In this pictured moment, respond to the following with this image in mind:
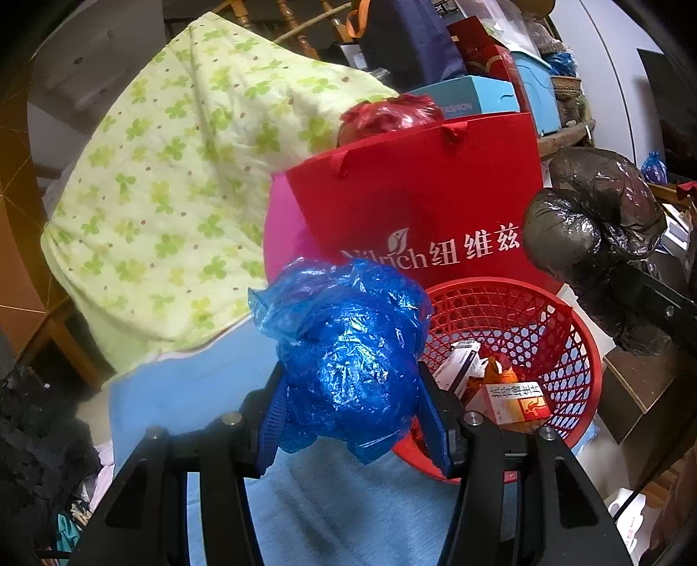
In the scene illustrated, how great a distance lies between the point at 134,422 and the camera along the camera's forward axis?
49.6cm

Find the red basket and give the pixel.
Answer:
(579, 348)

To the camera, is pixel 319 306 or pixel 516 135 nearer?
pixel 319 306

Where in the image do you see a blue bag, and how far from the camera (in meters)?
(348, 348), 0.096 meters

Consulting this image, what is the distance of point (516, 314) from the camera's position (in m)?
0.286

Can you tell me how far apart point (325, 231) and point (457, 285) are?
0.196m

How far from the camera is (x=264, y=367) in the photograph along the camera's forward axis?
534 mm

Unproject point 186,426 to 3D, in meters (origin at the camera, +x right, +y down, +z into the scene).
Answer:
(-0.353, 0.279, 0.458)

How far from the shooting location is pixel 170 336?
780mm

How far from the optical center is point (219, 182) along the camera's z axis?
858 millimetres

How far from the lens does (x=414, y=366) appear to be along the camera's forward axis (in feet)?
0.343

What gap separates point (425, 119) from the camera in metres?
0.400

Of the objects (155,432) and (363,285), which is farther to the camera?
(363,285)

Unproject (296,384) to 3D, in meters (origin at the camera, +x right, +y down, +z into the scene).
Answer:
(-0.019, 0.032, 0.096)

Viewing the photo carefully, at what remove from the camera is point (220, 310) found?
84.9 cm

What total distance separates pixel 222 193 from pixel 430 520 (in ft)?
3.576

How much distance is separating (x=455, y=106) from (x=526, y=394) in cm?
57.5

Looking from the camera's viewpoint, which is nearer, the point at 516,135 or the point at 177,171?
the point at 516,135

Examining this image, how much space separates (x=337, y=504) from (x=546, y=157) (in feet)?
3.186

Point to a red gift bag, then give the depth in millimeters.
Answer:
(418,196), 274 millimeters
